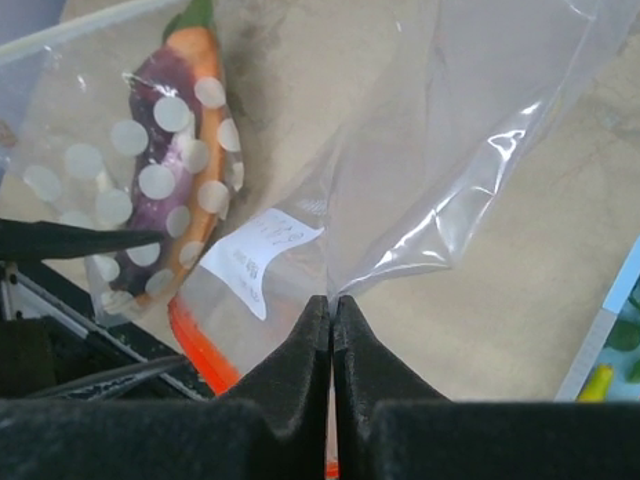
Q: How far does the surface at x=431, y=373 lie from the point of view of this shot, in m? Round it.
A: It's 0.46 m away.
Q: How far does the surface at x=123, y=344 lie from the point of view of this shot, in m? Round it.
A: It's 0.60 m away.
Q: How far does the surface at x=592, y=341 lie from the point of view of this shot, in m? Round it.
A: It's 0.33 m away.
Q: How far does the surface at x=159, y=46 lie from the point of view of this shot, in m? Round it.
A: It's 0.49 m away.
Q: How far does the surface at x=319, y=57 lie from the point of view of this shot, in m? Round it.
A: It's 0.52 m away.
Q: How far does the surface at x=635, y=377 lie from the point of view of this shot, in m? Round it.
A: It's 0.39 m away.
